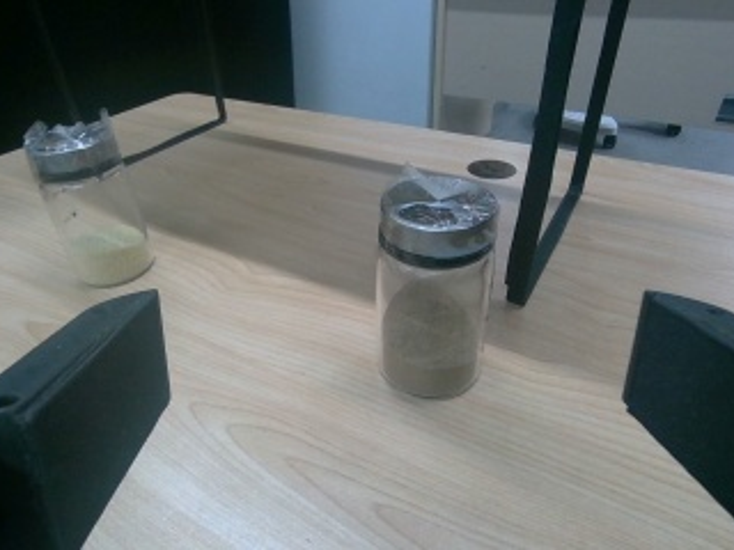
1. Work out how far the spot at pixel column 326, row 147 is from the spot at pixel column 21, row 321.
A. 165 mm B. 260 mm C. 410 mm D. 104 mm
C
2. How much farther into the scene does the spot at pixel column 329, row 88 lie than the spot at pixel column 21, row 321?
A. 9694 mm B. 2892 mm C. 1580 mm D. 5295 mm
C
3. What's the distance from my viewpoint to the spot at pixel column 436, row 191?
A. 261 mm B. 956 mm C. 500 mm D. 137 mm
A
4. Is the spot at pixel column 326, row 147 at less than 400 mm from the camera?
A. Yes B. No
B
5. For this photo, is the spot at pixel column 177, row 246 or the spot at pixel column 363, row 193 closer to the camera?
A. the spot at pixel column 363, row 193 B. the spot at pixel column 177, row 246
B
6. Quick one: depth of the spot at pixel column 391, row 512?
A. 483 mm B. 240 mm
B
